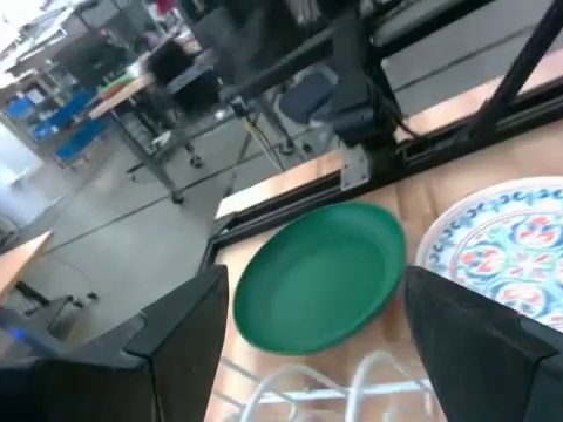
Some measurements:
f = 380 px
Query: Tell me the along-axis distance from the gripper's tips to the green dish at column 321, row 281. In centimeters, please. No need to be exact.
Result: About 37 cm.
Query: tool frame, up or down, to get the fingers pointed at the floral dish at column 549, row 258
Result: Shift down.
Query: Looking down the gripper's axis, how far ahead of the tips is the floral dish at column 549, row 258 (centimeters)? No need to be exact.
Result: About 25 cm, forward only.
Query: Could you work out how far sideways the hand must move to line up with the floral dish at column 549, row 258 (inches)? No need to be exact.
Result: Estimate: 10 in right.
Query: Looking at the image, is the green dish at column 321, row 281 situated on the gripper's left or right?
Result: The green dish at column 321, row 281? right.
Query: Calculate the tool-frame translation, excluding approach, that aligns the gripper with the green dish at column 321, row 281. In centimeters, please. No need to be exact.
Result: Go 4 cm right and 22 cm down.
